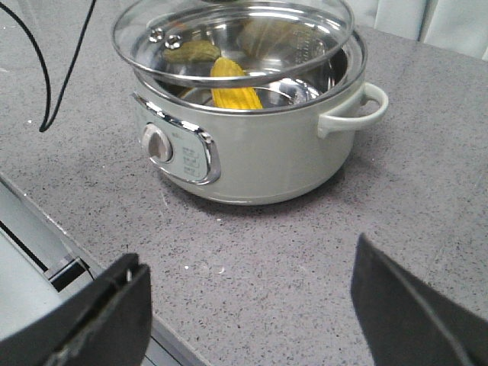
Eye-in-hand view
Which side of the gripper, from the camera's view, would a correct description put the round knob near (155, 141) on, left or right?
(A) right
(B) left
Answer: B
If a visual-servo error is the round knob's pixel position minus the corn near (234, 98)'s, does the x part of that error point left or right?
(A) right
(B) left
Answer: B
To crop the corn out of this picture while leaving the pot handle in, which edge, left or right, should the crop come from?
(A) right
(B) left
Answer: B
